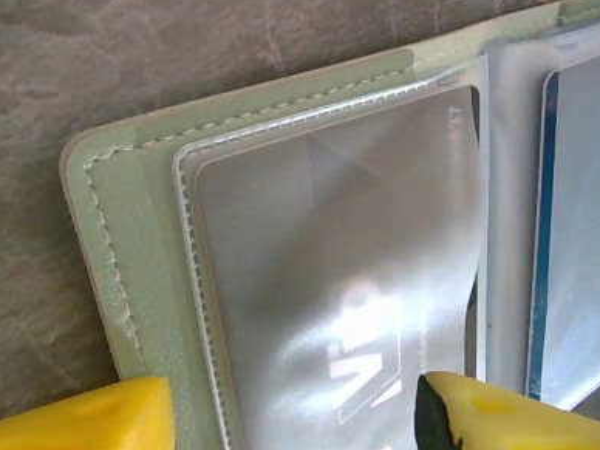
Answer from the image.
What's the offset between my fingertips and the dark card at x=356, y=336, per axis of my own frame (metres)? Right by 0.011 metres, up by 0.000 metres, forward by 0.016 metres.
